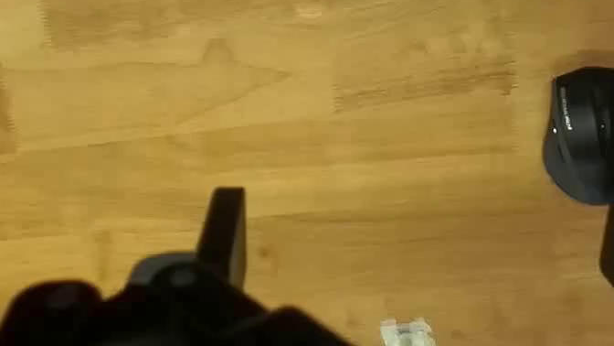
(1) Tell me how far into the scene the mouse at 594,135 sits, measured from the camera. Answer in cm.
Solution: It's about 47 centimetres away.
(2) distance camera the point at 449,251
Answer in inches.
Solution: Approximately 22 inches.
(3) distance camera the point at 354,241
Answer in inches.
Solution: About 22 inches.
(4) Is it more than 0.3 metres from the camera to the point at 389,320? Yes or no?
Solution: Yes.
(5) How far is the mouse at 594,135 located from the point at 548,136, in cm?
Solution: approx 3 centimetres
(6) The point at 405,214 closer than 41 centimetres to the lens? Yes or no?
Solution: No.
